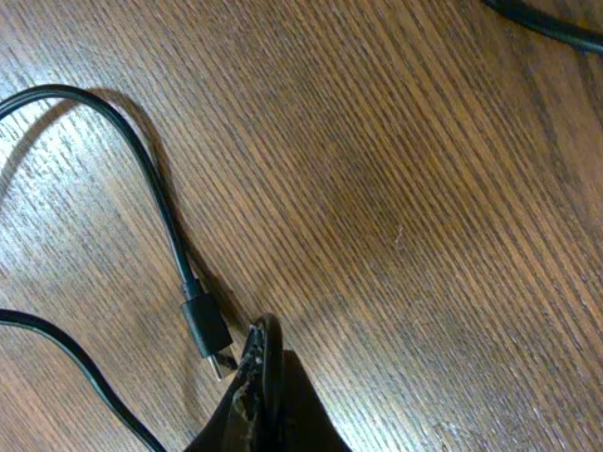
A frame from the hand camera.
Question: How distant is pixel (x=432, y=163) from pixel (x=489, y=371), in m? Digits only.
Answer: 0.055

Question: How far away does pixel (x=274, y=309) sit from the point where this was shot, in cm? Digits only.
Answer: 11.5

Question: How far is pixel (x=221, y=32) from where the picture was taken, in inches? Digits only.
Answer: 4.0

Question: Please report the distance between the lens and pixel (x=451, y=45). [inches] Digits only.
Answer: 3.7

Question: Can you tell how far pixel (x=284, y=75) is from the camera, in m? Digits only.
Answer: 0.101

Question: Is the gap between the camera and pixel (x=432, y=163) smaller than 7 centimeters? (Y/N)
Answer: N

